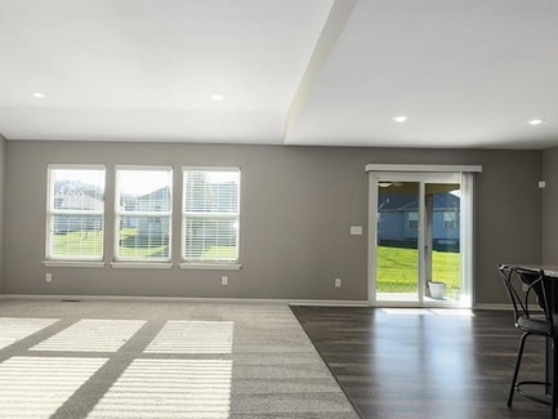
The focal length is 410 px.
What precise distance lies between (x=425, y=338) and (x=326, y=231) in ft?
7.63

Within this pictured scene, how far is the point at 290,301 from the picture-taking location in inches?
248

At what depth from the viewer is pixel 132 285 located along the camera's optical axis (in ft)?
20.1

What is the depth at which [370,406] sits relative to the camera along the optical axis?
8.68ft

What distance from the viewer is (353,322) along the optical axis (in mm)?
5123

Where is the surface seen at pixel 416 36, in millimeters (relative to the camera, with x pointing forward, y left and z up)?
(2834, -903, 1140)

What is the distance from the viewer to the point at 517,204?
21.6 feet

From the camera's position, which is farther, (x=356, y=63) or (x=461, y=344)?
(x=461, y=344)

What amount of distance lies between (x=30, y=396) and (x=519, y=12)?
3.87 m

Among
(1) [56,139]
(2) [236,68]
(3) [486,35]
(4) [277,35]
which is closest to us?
(3) [486,35]

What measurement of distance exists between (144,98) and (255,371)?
3492mm

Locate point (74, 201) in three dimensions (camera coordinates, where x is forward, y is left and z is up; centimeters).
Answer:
(619, 324, 12)

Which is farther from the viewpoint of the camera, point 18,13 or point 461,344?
point 461,344

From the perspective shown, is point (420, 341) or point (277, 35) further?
point (420, 341)

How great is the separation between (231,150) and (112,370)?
158 inches

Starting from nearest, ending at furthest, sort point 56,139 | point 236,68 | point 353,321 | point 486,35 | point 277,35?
point 486,35, point 277,35, point 236,68, point 353,321, point 56,139

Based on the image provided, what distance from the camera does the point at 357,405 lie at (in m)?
2.64

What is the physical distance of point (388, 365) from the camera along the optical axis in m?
3.51

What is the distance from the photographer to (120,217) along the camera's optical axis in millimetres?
6259

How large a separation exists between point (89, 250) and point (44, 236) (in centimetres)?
71

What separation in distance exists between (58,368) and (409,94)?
3937 mm

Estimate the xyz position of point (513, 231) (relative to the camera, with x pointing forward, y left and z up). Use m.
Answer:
(6.55, -3.57, -0.35)

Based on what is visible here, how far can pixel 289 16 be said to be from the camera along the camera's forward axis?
10.1 ft
